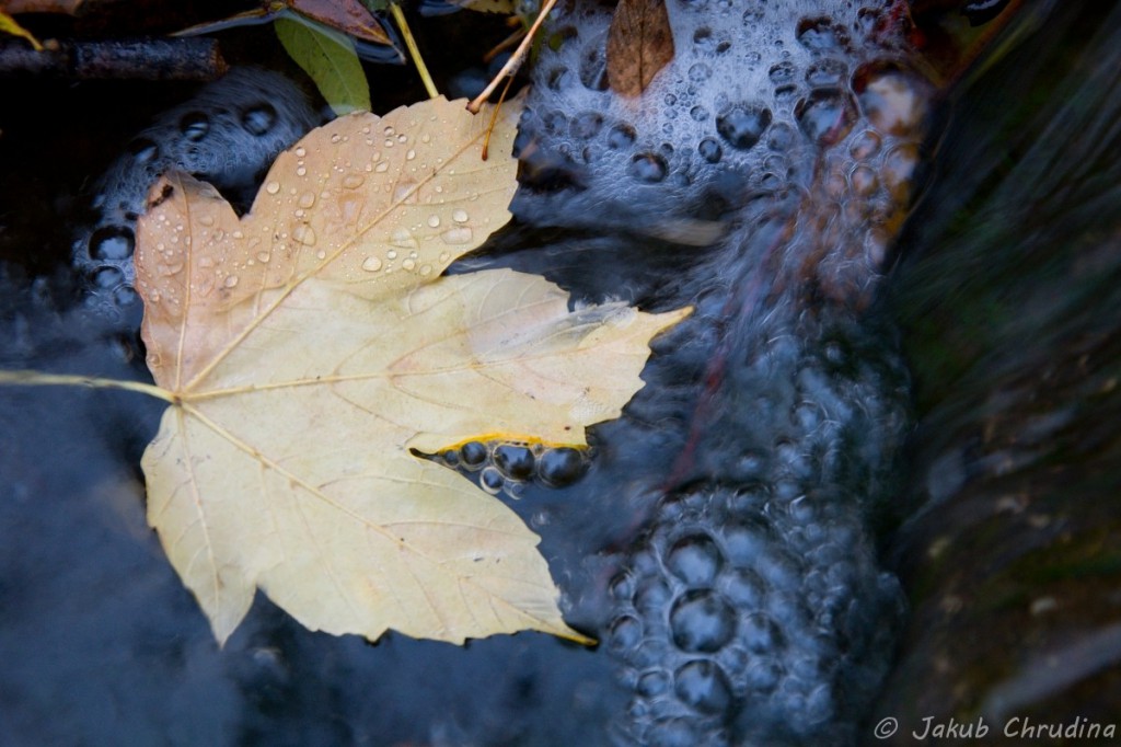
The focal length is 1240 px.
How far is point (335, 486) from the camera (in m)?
0.262
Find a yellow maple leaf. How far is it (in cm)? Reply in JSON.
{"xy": [365, 382], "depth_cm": 26.6}
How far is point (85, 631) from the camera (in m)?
0.283
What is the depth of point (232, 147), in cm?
31.4
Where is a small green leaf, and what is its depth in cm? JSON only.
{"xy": [326, 61], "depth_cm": 31.4}
